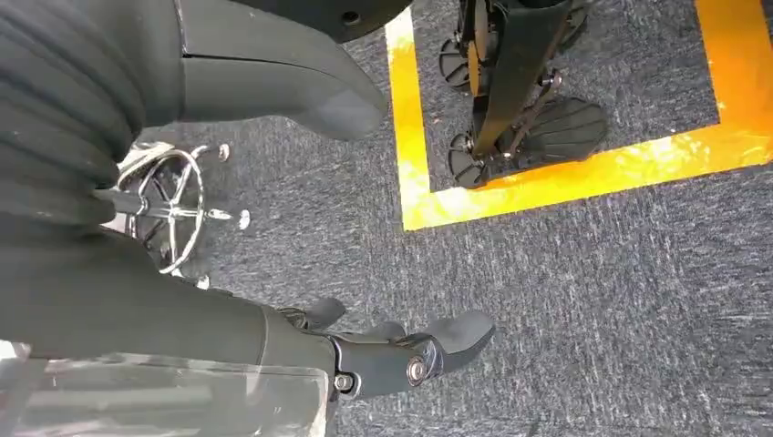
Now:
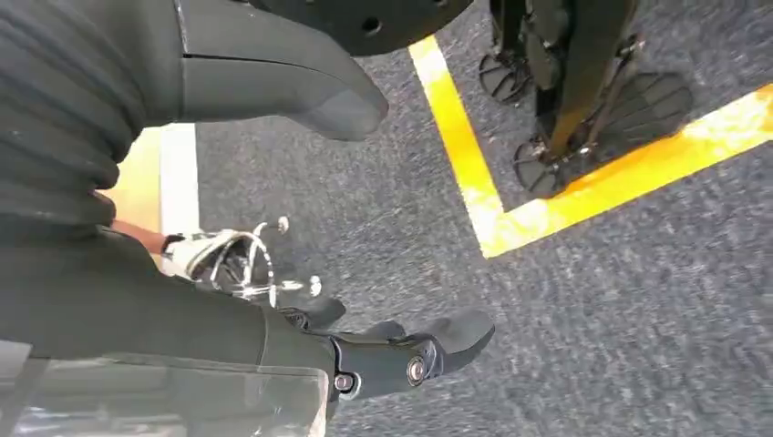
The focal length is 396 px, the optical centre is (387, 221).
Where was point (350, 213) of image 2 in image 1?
[291, 157]
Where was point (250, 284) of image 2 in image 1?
[178, 204]
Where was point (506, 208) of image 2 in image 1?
[432, 189]
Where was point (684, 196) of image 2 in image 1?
[576, 215]
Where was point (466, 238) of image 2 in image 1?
[391, 208]
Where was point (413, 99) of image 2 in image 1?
[375, 60]
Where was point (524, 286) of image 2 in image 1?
[430, 262]
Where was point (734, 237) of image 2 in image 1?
[601, 258]
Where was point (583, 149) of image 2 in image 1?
[507, 154]
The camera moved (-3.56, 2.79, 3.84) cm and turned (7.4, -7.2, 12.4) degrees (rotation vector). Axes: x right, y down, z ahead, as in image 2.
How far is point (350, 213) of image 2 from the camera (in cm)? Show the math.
In image 1: (291, 157)
Lens distortion: small
Corrected for the turn = (291, 157) rotated by (-7.4, 7.2, -12.4) degrees = (337, 225)
Parallax in x = 337 - 350 = -13 px
Pixels from centre = 337 - 387 = -50 px
Depth = (focal length · move right - pixels from centre · move ahead) / parallax = (396 · (-3.56) - (-50) · 3.84) / (-13) = (-1409.76 - (-192)) / (-13) = -1217.76 / (-13) = 93.7 cm
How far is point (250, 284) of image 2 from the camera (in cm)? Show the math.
In image 1: (178, 204)
Lens distortion: small
Corrected for the turn = (178, 204) rotated by (-7.4, 7.2, -12.4) degrees = (243, 293)
Parallax in y = 293 - 284 = 9 px, too small to triangulate
Estimated depth ≈ 106.7 cm
